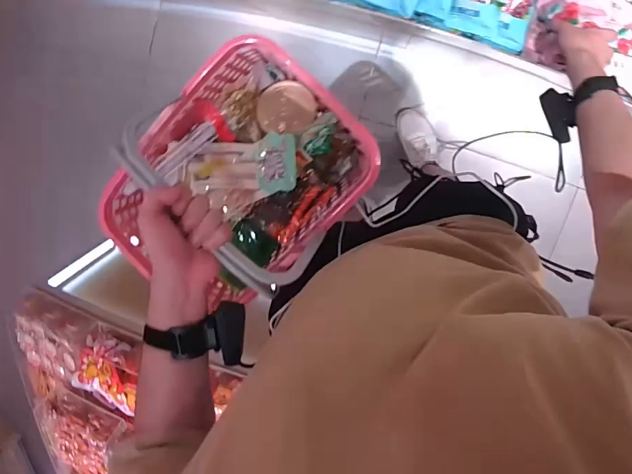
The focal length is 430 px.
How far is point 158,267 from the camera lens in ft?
1.357

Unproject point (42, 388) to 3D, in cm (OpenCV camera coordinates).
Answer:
(-90.7, 51.5, 113.3)

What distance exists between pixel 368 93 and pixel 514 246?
0.944 m

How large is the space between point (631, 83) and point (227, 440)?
0.783 metres

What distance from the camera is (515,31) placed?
0.575 metres

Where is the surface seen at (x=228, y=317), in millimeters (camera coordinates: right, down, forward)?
(-95, 87, 450)

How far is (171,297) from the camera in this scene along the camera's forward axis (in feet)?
1.372

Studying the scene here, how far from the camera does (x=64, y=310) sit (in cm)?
109.8

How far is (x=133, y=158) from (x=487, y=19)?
0.554 meters

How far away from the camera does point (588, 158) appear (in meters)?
0.396

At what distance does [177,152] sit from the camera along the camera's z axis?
24.63 inches

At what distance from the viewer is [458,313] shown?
30.3cm

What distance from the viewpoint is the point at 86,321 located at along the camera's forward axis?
1.110 metres

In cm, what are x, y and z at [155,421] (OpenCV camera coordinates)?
(-16.7, 19.2, 38.9)

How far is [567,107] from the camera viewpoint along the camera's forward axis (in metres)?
0.469
